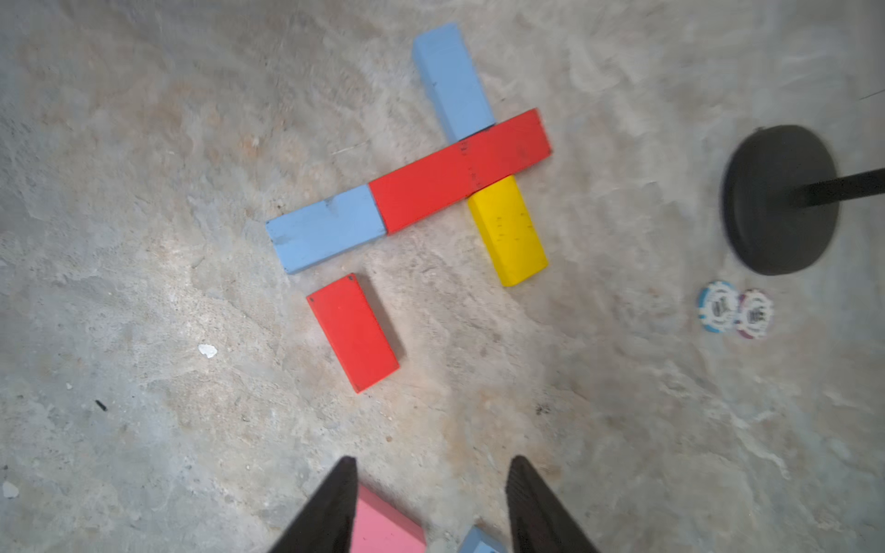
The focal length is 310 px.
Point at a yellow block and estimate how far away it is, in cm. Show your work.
Pixel: (496, 204)
Edge pixels: (484, 241), (531, 222)
Size in the image = sqrt((531 - 484)^2 + (241 - 222)^2) = 51 px
True size ≈ 3.3 cm
Distance from the camera = focal length * true size / size in the image = 310 * 3.3 / 51 = 20.1 cm
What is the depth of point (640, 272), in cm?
24.0
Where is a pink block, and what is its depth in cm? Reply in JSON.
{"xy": [385, 532], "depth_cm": 18.6}
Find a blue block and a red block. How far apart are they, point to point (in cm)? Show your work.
Blue block: at (440, 54), depth ≈ 18.8 cm
Red block: at (339, 304), depth ≈ 17.7 cm
Difference across the image ≈ 15.2 cm
Depth difference = 18.8 - 17.7 = 1.1 cm
Straight-line distance = sqrt(difference across the image^2 + depth difference^2) = sqrt(15.2^2 + 1.1^2) = 15.2 cm
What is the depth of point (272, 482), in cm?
18.4
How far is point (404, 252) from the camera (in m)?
0.201
